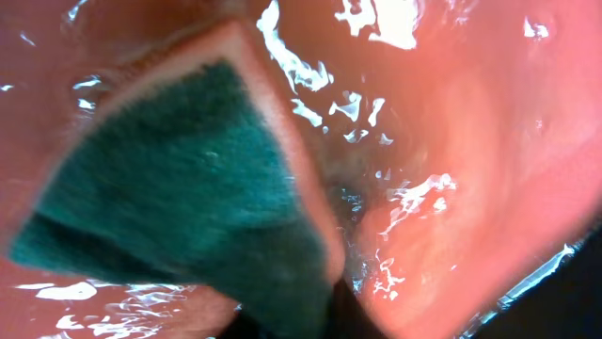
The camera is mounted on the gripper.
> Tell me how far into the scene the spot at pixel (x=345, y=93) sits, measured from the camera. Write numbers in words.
Eight centimetres.
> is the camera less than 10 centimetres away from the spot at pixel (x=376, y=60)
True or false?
True.
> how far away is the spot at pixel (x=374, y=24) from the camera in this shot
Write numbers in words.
Seven centimetres.
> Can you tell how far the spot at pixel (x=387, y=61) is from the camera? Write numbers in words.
Seven centimetres.
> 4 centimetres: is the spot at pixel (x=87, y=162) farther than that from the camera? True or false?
True.
